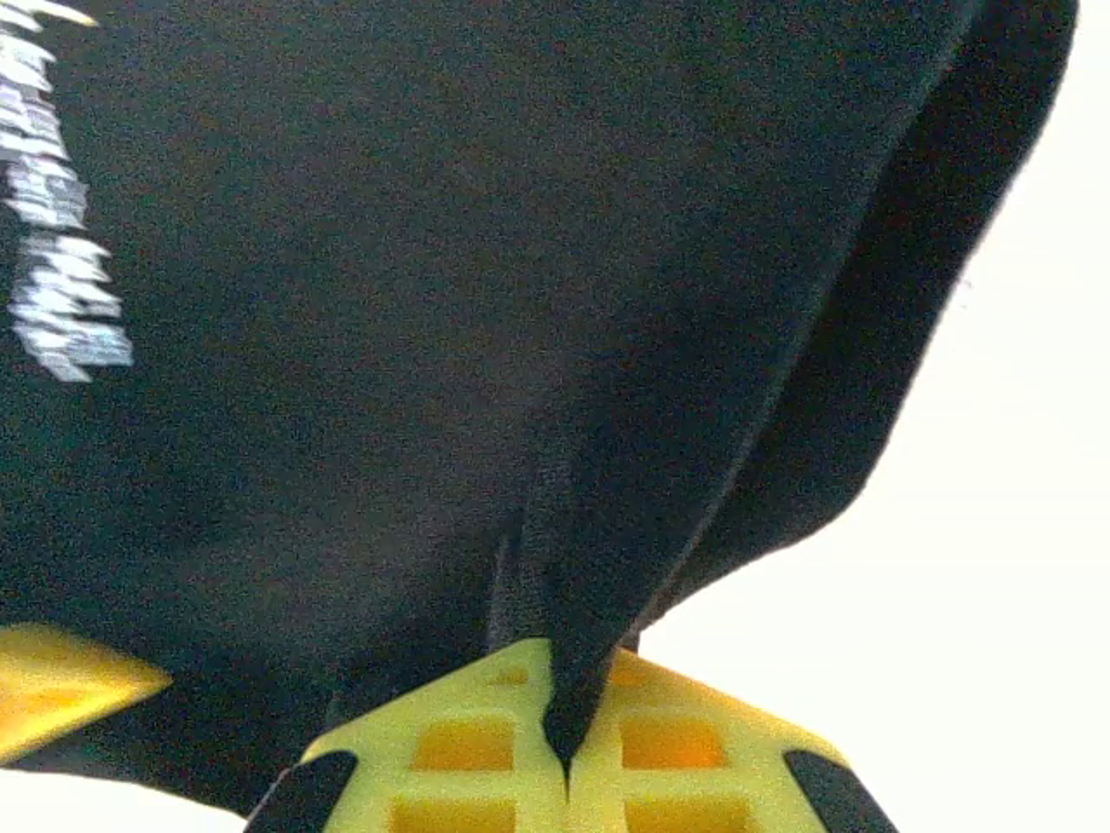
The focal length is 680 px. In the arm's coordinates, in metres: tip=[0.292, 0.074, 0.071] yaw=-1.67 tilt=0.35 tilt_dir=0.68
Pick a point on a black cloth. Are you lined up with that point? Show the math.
Black cloth: at (533, 308)
Where the gripper would land: (635, 523)
Offset right in the image: about -0.023 m
Offset up in the image: about 0.047 m
Image right, in the arm's axes = (cos(yaw), sin(yaw)) = (cos(-1.67), sin(-1.67)) = (-0.099, -0.995)
Image up, in the arm's axes = (-sin(yaw), cos(yaw)) = (0.995, -0.099)
Move = offset right * image right + offset up * image up = -0.023 * (-0.099, -0.995) + 0.047 * (0.995, -0.099) = (0.049, 0.018) m
Goal = tip + move = (0.292, 0.074) + (0.049, 0.018) = (0.341, 0.092) m
Length of the move = sqrt(0.049^2 + 0.018^2) = 0.052 m
Lined up (within 0.02 m)? 0.052 >= 0.02, so no
